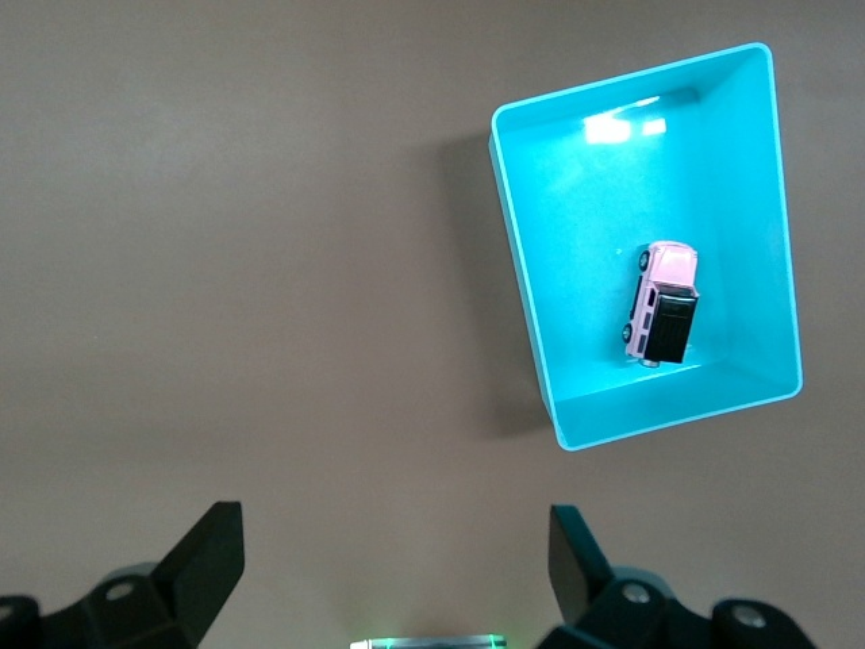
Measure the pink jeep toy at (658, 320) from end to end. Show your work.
Real span: about 13.0 cm
Endpoints: (648, 365), (677, 242)
Apparent span = sqrt((677 - 648)^2 + (365 - 242)^2) = 126 px
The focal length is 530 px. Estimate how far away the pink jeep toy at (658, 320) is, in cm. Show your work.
Distance from the camera = focal length * real span / apparent span = 530 * 13.0 / 126 = 54.7 cm
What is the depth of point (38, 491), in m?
0.598
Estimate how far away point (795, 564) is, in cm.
64.9
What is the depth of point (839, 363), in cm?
59.7
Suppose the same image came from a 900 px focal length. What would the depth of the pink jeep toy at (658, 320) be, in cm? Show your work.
Distance from the camera = focal length * real span / apparent span = 900 * 13.0 / 126 = 92.9 cm
